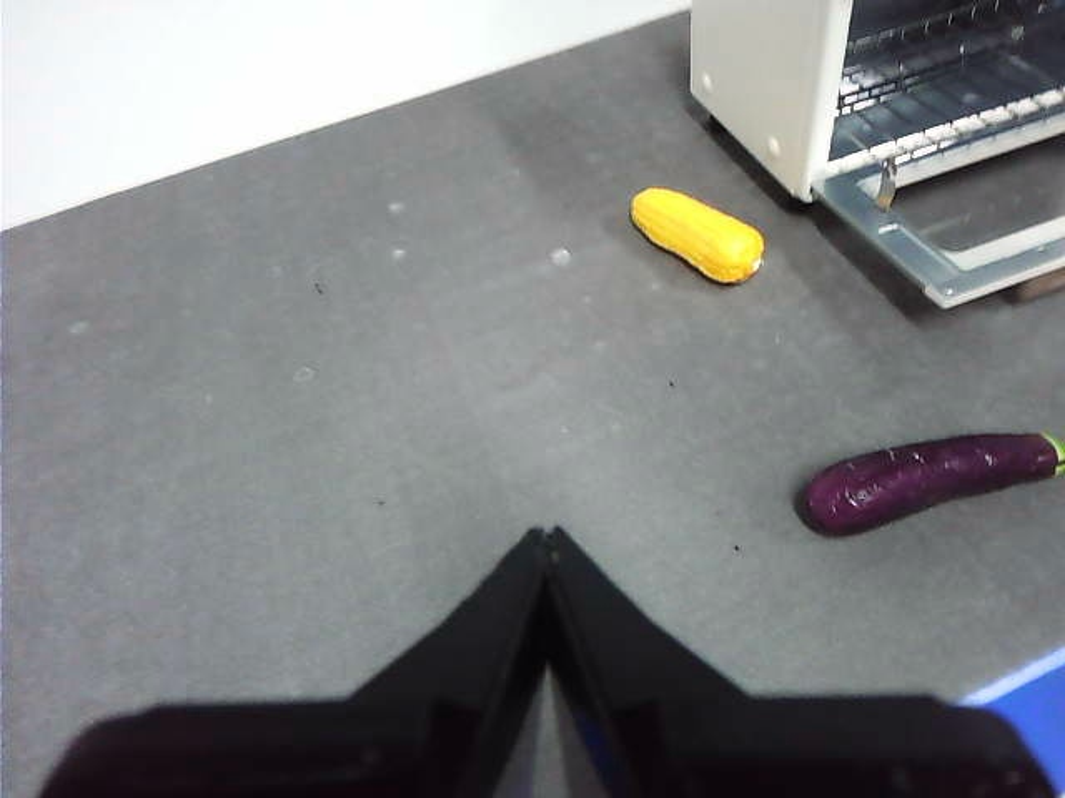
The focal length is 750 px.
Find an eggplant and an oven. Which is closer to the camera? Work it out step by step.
Eggplant: at (924, 477), depth ~ 42.1 cm
Oven: at (759, 73), depth ~ 59.4 cm
Depths: 42.1 < 59.4
Answer: eggplant
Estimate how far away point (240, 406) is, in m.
0.576
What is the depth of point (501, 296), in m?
0.618
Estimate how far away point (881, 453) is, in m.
0.430
